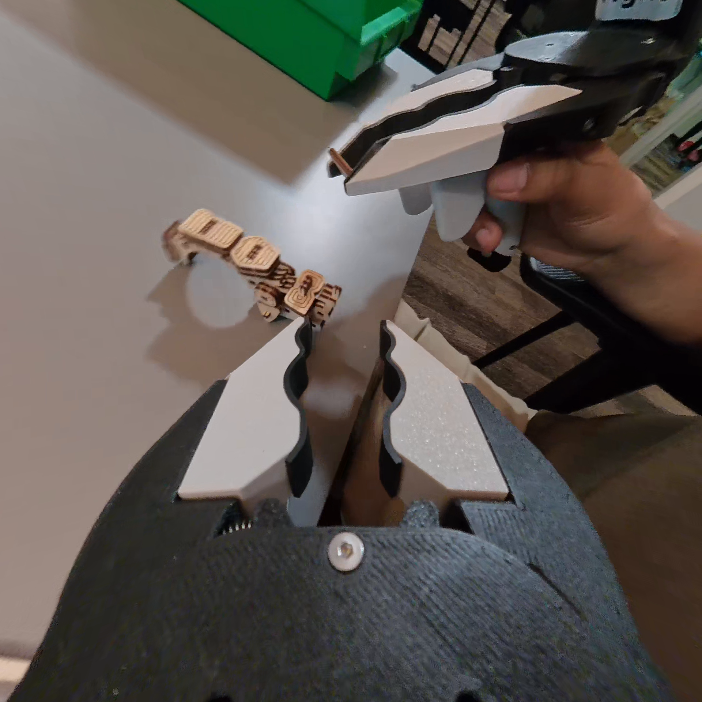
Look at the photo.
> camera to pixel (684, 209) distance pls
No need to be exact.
About 196 cm
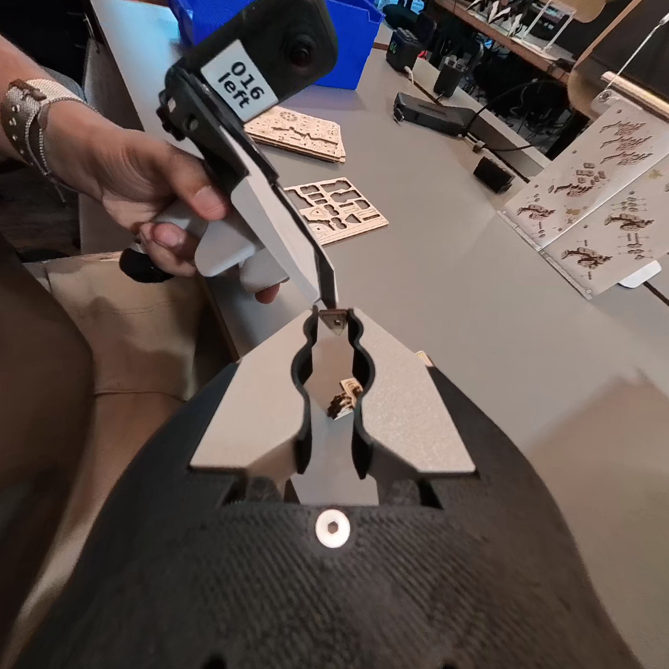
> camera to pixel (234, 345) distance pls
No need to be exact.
About 21 cm
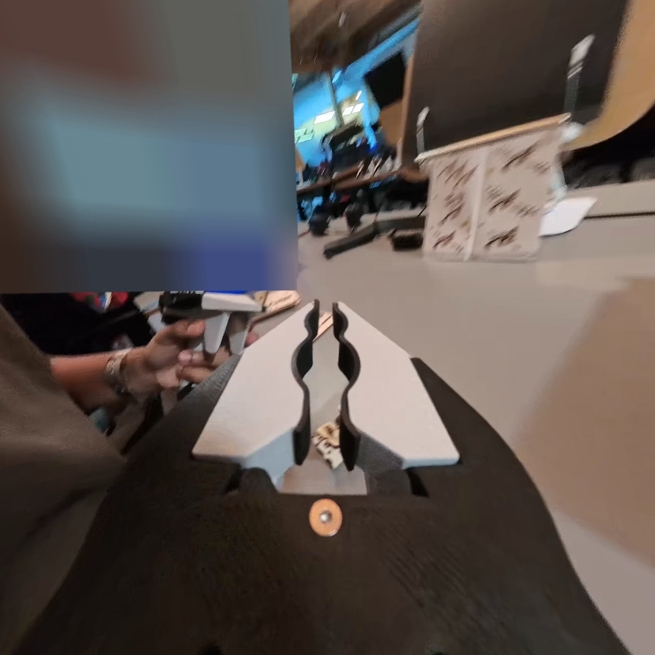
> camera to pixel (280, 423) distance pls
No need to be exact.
About 7 cm
